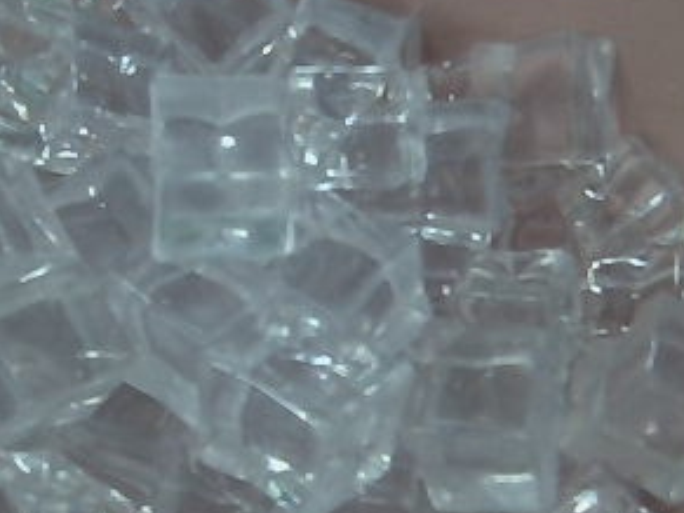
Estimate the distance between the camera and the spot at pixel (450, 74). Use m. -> 0.220
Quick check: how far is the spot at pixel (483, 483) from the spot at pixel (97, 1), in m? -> 0.111
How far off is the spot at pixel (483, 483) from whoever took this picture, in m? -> 0.172
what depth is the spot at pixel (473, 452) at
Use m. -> 0.173
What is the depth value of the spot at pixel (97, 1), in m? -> 0.203
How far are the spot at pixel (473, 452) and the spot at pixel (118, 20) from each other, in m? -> 0.101
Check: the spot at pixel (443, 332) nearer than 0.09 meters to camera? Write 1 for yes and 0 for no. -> 0
